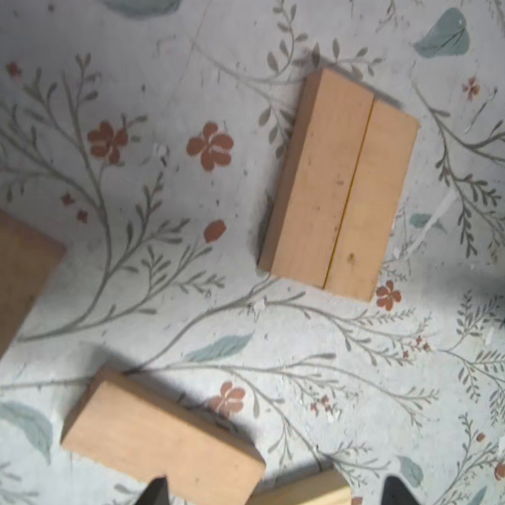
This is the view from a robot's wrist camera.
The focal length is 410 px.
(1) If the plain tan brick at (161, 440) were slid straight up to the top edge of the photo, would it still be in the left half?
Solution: yes
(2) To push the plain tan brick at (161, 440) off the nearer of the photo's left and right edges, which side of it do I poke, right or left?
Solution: right
